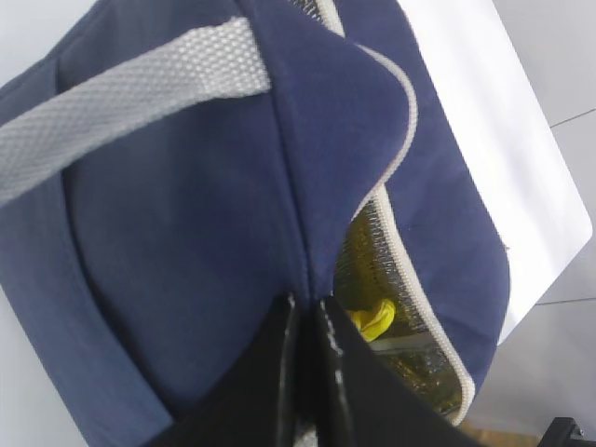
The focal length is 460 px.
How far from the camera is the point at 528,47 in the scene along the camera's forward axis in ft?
2.288

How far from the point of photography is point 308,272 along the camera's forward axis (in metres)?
0.105

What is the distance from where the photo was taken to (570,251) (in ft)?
2.344

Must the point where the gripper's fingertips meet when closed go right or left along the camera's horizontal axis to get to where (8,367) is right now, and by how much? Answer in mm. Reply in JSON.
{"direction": "left", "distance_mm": 155}

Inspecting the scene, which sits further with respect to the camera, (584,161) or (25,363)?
(584,161)

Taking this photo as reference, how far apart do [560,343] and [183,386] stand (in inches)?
36.26

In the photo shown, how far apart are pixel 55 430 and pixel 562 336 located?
2.882 feet

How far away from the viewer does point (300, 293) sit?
4.16 inches

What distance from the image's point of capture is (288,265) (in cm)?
10.6

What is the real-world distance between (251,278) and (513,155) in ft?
2.149

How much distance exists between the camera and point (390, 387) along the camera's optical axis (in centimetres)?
7.6

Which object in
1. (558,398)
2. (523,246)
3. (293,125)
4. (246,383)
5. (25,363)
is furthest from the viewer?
(558,398)

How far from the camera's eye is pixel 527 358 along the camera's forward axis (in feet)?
3.044

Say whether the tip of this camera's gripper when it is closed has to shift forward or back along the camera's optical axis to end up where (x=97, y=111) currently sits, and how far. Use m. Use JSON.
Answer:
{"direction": "back", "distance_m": 0.026}

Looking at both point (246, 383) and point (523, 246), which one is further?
point (523, 246)

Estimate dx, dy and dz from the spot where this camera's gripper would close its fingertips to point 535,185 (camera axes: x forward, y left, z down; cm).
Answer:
(57.4, -35.6, -6.6)

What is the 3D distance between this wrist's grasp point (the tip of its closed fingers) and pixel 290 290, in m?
0.019

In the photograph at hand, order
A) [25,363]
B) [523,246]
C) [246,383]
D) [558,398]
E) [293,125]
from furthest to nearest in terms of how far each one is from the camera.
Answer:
[558,398]
[523,246]
[25,363]
[293,125]
[246,383]

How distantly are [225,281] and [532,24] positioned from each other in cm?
73.0

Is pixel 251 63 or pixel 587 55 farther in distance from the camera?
pixel 587 55

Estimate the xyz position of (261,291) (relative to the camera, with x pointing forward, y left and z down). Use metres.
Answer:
(0.112, 0.009, 0.021)

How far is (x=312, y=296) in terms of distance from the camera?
0.105 meters

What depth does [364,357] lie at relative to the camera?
0.282 feet

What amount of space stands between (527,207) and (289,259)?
645mm

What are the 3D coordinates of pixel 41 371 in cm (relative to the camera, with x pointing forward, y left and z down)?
(25.2, 13.9, 8.9)

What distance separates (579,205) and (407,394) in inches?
33.14

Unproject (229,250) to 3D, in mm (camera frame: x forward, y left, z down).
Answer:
(115, 17, 10)
